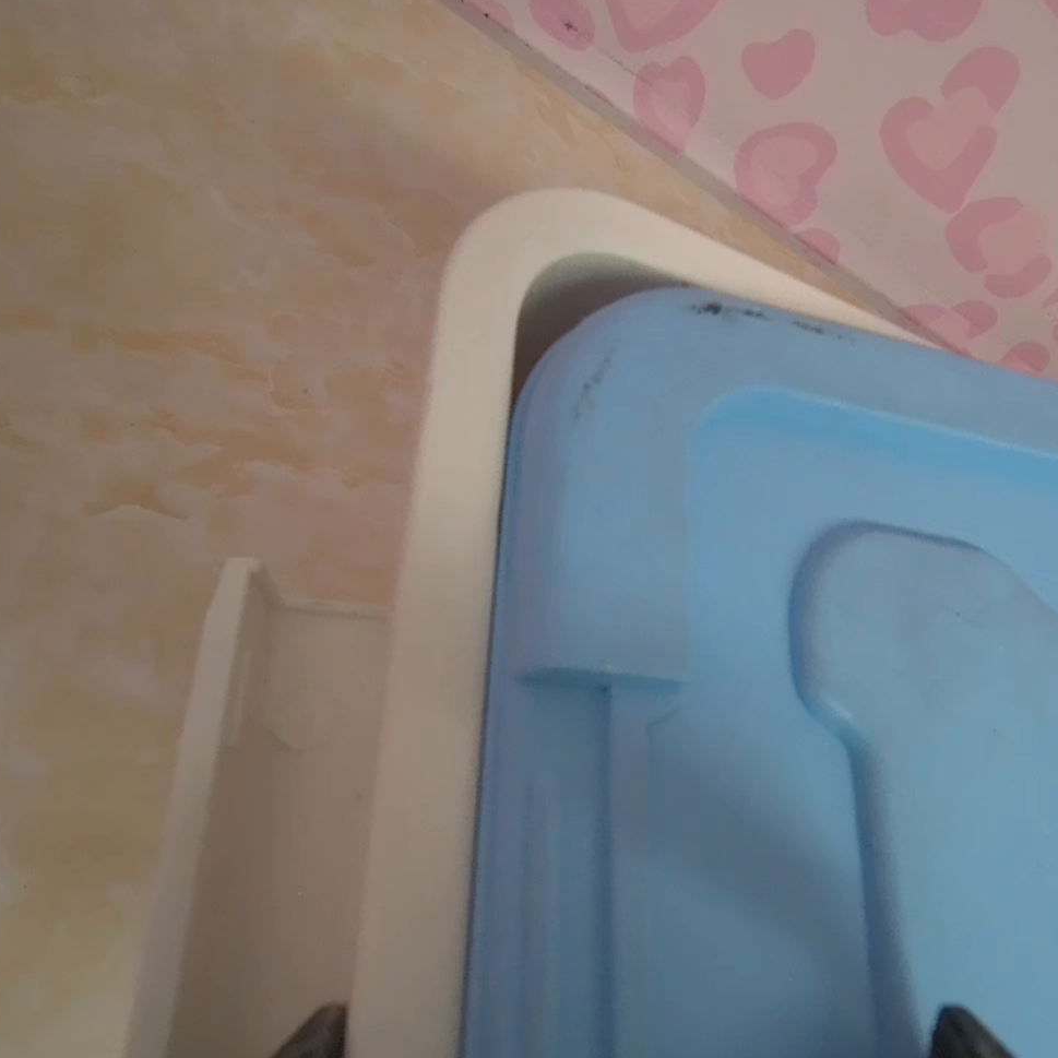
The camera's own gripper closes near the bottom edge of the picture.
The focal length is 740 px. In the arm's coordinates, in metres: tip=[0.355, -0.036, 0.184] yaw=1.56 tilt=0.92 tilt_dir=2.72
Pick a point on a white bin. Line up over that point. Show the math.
White bin: at (428, 567)
Going straight down, the gripper lands at: (631, 1053)
Gap right in the picture: about -0.031 m
Gap up in the picture: about 0.057 m
Picture right, in the arm's axes = (cos(yaw), sin(yaw)) = (cos(1.56), sin(1.56)) = (0.011, 1.000)
Picture up, in the arm's axes = (-sin(yaw), cos(yaw)) = (-1.000, 0.011)
Move = gap right * picture right + gap up * picture up = -0.031 * (0.011, 1.000) + 0.057 * (-1.000, 0.011) = (-0.057, -0.030) m
New position = tip + move = (0.355, -0.036) + (-0.057, -0.030) = (0.298, -0.066) m
Length of the move = sqrt((-0.057)^2 + (-0.030)^2) = 0.064 m
Lined up already (within 0.02 m)? 0.064 >= 0.02, so no
